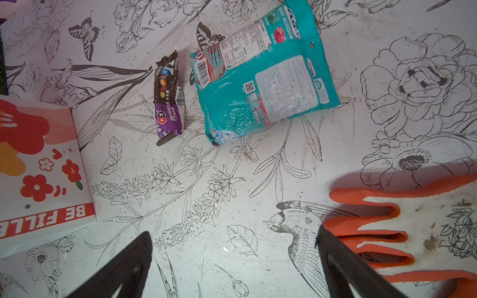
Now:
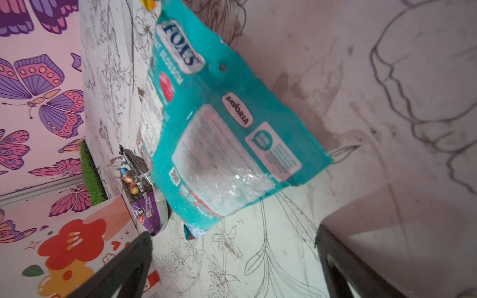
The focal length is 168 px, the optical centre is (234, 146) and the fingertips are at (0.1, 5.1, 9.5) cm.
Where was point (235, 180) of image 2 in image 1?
[299, 97]
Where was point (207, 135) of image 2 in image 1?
[297, 69]
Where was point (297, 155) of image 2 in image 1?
[329, 96]
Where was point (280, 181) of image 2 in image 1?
[321, 103]
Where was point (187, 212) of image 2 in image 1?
[236, 117]
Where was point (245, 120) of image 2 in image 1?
[314, 72]
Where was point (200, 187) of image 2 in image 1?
[270, 97]
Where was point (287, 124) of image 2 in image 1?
[329, 83]
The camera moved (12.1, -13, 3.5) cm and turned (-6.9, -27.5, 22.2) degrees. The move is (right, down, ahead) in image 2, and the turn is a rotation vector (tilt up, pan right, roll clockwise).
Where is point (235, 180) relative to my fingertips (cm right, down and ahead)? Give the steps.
Same point in image 1: (299, 97)
Lens distortion: small
Without the rotation = (299, 97) rotated by (6.9, 27.5, -22.2) degrees = (386, 0)
Disparity in y = 0 − 180 = -180 px
Pixels from centre = 0 − 146 = -146 px
Depth = (focal length × move down − pixels from centre × move ahead) / disparity = (168 × (-13) − (-146) × 3.5) / (-180) = (-2184 − (-511)) / (-180) = -1673 / (-180) = 9.3 cm
Right of the camera = (x − centre x) × depth / focal length = (235 − 234) × 9.3 / 168 = 0.1 cm
Down from the camera = (y − centre y) × depth / focal length = (180 − 146) × 9.3 / 168 = 1.9 cm
From the fingertips = (right, down, depth) − fingertips = (0.1, 1.9, 9.3) − (0.1, 5.1, 9.5) = (0.0, -3.2, -0.2) cm
Is that point where the fingertips would close? no
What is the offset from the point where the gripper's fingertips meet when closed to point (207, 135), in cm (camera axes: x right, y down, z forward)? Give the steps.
Same point in image 1: (297, 69)
Lens distortion: small
Without the rotation = (297, 69) rotated by (6.9, 27.5, -22.2) degrees = (368, -35)
Disparity in y = -35 − 135 = -170 px
Pixels from centre = -35 − 146 = -181 px
Depth = (focal length × move down − pixels from centre × move ahead) / disparity = (168 × (-13) − (-181) × 3.5) / (-170) = (-2184 − (-633.5)) / (-170) = -1550.5 / (-170) = 9.1 cm
Right of the camera = (x − centre x) × depth / focal length = (207 − 234) × 9.1 / 168 = -1.5 cm
Down from the camera = (y − centre y) × depth / focal length = (135 − 146) × 9.1 / 168 = -0.6 cm
From the fingertips = (right, down, depth) − fingertips = (-1.5, -0.6, 9.1) − (0.1, 5.1, 9.5) = (-1.6, -5.7, -0.4) cm
Is that point where the fingertips would close? no
